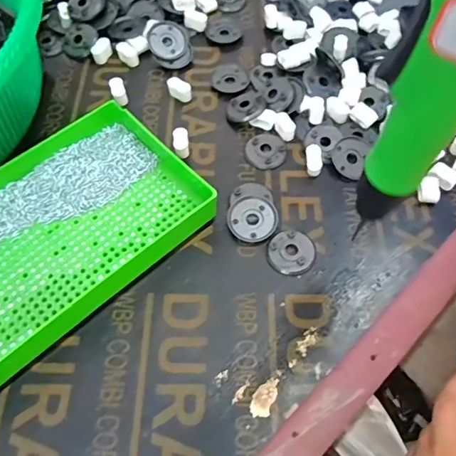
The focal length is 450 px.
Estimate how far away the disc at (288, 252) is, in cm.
38.5
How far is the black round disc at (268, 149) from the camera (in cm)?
43.7
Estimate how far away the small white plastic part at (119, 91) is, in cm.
46.2
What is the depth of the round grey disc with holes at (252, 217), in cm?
39.7
